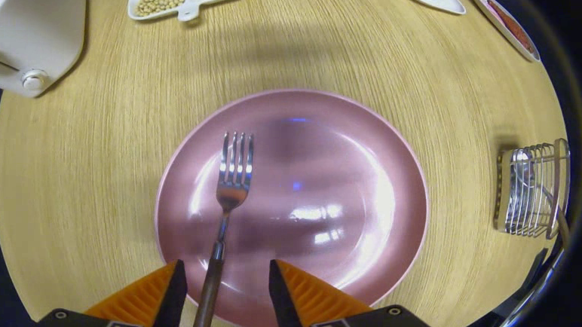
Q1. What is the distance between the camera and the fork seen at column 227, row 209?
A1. 7.0 in

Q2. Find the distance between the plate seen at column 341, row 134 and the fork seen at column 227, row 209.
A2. 4.3 in

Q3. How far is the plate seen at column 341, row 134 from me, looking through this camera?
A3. 7.4 in

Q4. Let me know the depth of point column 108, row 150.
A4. 7.4 in

